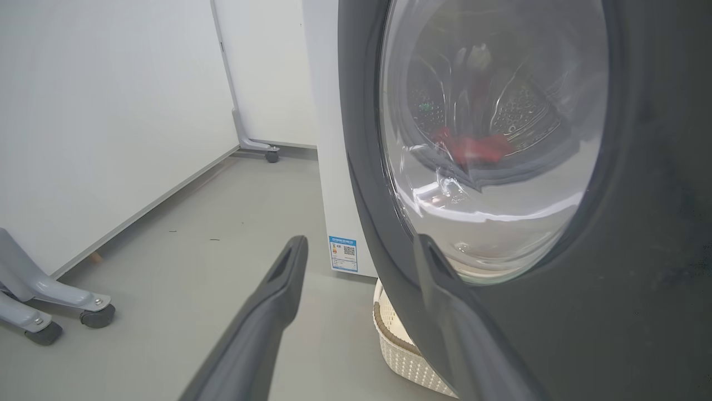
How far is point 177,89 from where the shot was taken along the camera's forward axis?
83.7 centimetres

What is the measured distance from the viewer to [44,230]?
593 millimetres

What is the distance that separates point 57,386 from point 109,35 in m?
0.77

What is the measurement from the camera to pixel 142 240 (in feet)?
2.49

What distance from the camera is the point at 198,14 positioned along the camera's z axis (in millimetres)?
851

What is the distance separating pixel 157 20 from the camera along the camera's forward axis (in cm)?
74.2

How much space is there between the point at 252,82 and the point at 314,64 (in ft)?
2.32

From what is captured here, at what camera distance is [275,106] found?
1018 millimetres

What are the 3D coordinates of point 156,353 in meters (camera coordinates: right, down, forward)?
(-0.364, 0.289, 0.497)

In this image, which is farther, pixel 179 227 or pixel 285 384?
pixel 179 227

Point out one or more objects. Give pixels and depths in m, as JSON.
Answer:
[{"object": "blue label", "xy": [344, 254], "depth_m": 0.600}, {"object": "white wall", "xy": [83, 111], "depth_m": 0.628}]

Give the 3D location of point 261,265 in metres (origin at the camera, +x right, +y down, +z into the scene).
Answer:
(-0.224, 0.167, 0.673)

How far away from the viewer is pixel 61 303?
1.857ft

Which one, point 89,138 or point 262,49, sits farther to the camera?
point 262,49

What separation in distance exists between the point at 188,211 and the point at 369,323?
66.9 cm

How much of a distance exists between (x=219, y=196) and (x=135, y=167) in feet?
0.81

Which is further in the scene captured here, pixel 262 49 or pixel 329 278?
pixel 262 49

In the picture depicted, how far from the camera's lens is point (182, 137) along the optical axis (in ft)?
2.90
